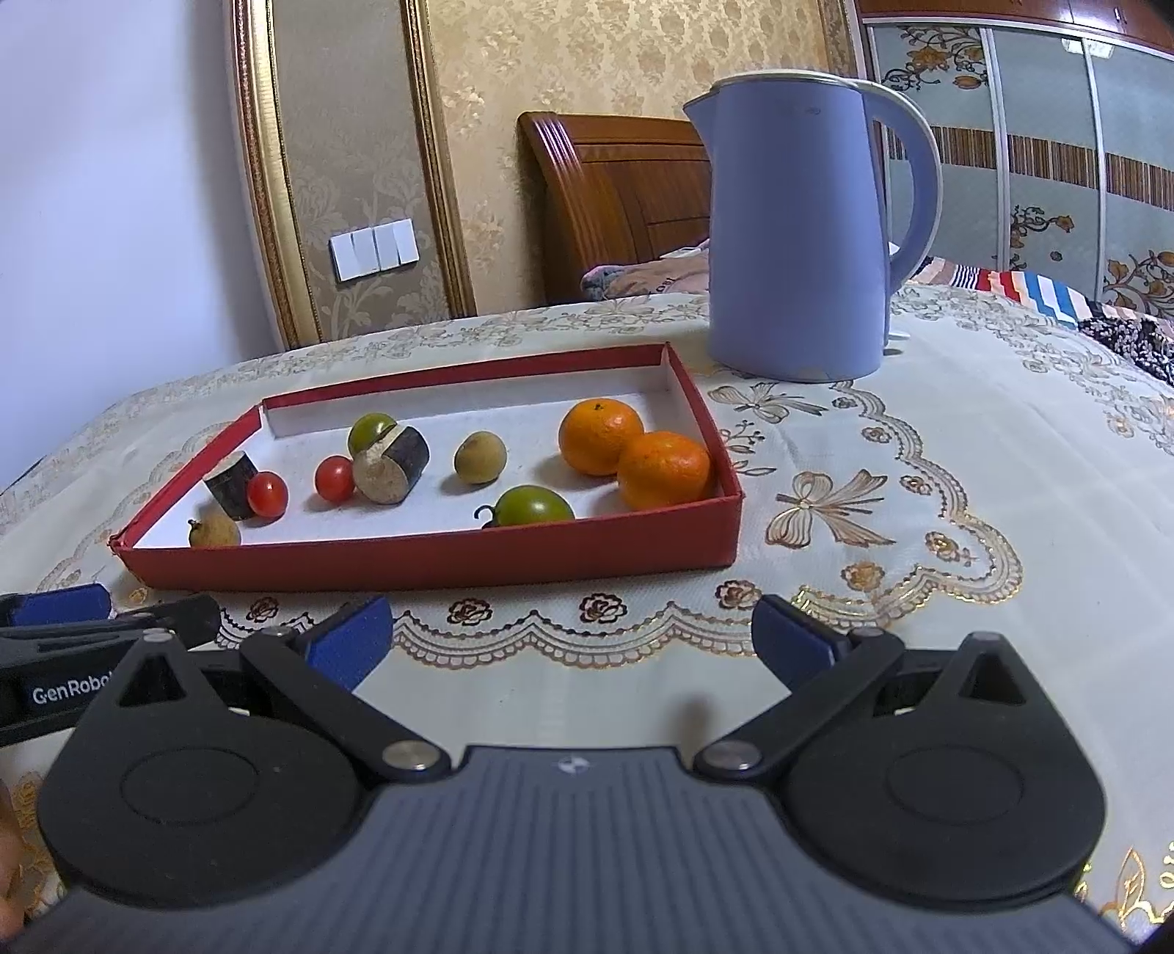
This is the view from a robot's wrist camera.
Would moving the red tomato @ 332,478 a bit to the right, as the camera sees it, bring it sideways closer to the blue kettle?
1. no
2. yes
2.
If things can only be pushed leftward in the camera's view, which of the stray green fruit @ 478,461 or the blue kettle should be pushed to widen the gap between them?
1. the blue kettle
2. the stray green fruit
2.
